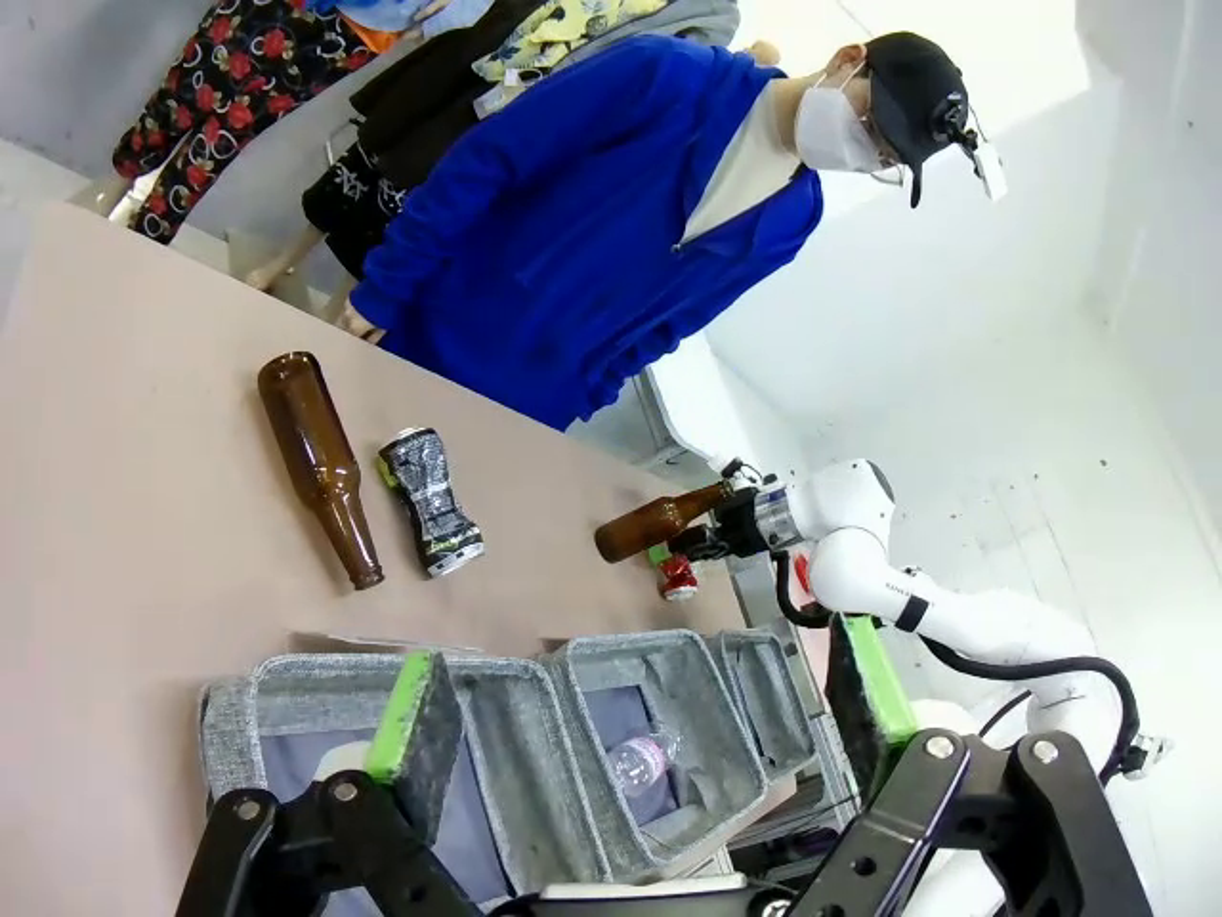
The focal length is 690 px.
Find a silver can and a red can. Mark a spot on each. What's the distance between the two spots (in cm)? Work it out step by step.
Silver can: pixel (430, 501), depth ≈ 59.8 cm
Red can: pixel (673, 579), depth ≈ 98.9 cm
Difference across the image ≈ 28.1 cm
Depth difference = 98.9 - 59.8 = 39.1 cm
Straight-line distance = √(difference across the image² + depth difference²) = √(28.1² + 39.1²) = 48.1 cm
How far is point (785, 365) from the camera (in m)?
2.849
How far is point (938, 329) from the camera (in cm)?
277.1
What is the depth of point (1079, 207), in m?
2.124
